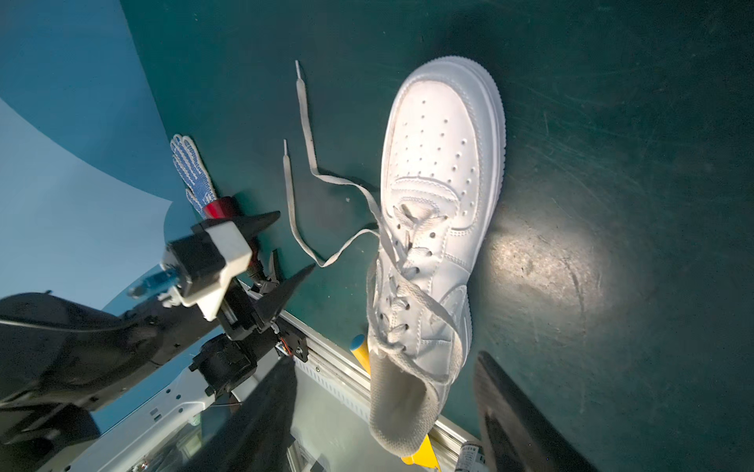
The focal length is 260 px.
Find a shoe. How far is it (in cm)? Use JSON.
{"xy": [443, 153], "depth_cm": 16.1}
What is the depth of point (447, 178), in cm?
16.3
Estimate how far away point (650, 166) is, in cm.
15.4
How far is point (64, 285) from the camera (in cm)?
52.7
